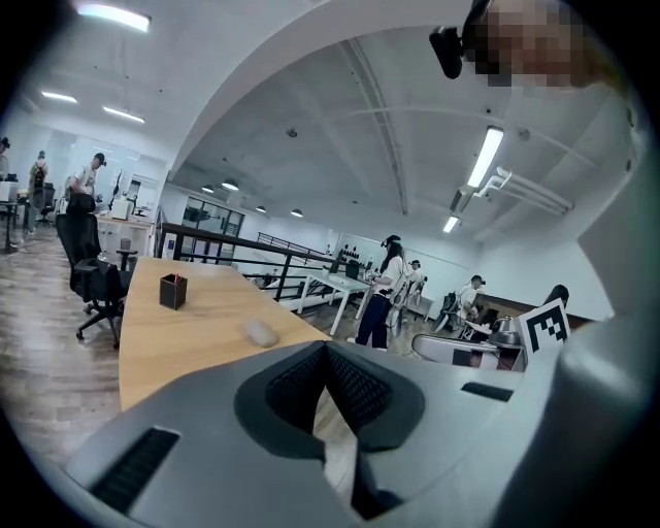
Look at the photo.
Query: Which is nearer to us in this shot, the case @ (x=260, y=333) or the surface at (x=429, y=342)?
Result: Pretty sure it's the surface at (x=429, y=342).
